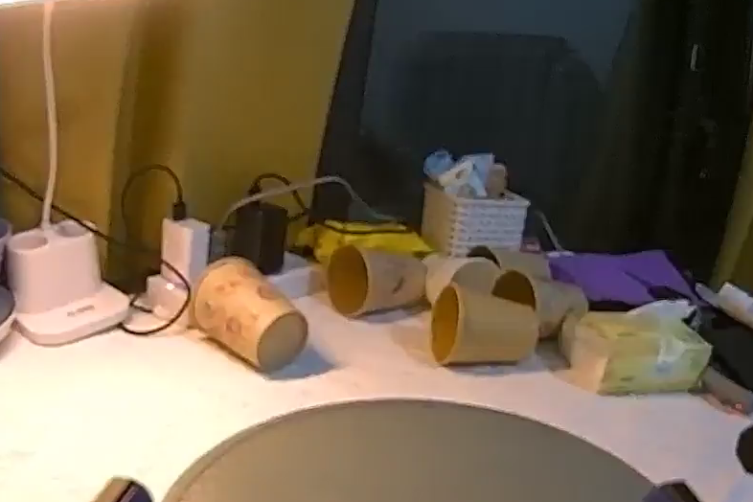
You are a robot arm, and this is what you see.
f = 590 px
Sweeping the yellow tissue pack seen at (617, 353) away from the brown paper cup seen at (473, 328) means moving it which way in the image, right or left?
Right.
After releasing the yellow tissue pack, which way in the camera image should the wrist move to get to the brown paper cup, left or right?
Left.
